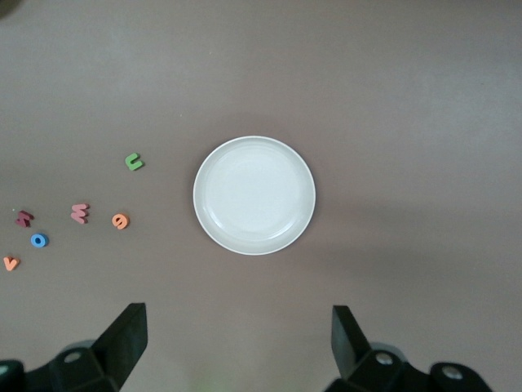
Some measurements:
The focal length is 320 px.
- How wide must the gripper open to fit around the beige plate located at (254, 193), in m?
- 0.200 metres
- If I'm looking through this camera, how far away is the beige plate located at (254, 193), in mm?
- 531 millimetres
